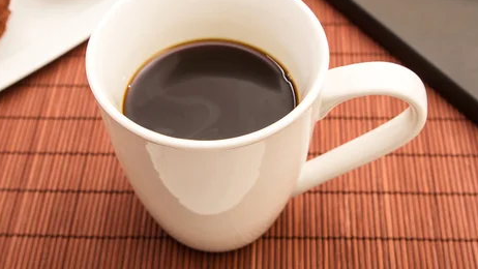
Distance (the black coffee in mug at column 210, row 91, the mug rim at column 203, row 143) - 6.9 centimetres
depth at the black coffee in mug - 39.1 centimetres
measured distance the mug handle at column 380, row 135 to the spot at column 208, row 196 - 7.4 centimetres
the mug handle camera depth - 37.0 centimetres
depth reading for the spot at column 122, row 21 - 37.2 centimetres
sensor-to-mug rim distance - 32.4 centimetres
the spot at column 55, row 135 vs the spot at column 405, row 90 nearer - the spot at column 405, row 90
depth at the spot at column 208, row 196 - 35.0 centimetres
